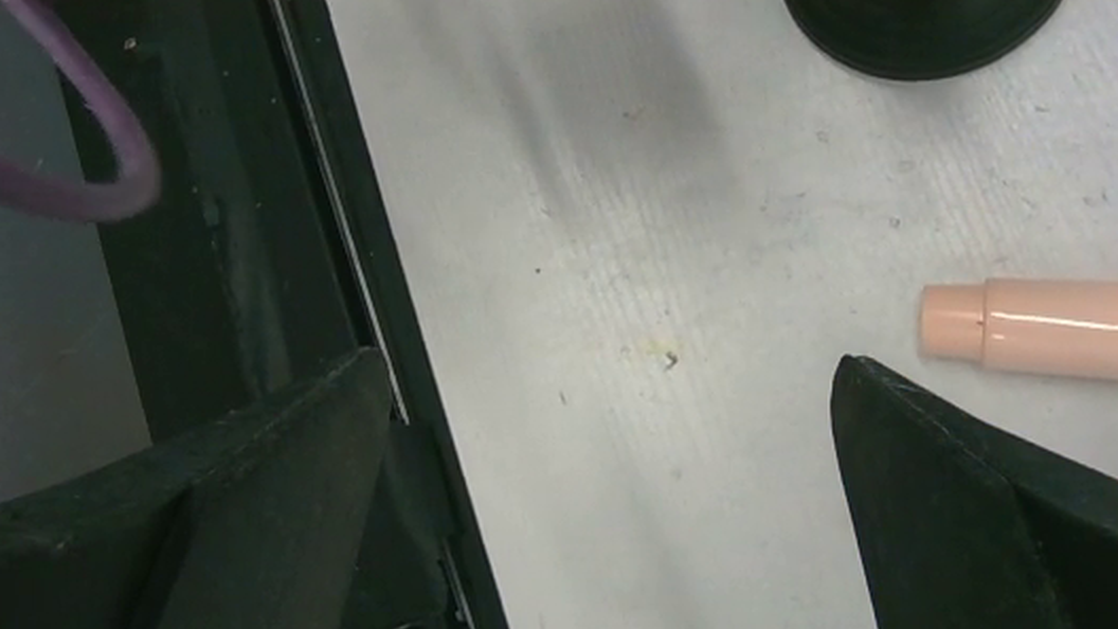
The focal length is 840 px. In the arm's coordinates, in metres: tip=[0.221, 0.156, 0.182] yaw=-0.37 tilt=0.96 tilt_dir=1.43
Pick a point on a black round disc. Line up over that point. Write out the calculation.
Black round disc: at (898, 13)
Where the gripper would land: (764, 344)
Error right in the picture: about 0.052 m
Error up in the picture: about 0.121 m
Picture right, in the arm's axes = (cos(yaw), sin(yaw)) = (cos(-0.37), sin(-0.37)) = (0.932, -0.362)
Picture up, in the arm's axes = (-sin(yaw), cos(yaw)) = (0.362, 0.932)
Move = error right * picture right + error up * picture up = 0.052 * (0.932, -0.362) + 0.121 * (0.362, 0.932) = (0.092, 0.094) m
New position = tip + move = (0.221, 0.156) + (0.092, 0.094) = (0.313, 0.250) m
Distance to move = sqrt(0.092^2 + 0.094^2) = 0.132 m
Lined up to begin with (within 0.02 m)? 0.132 >= 0.02, so no
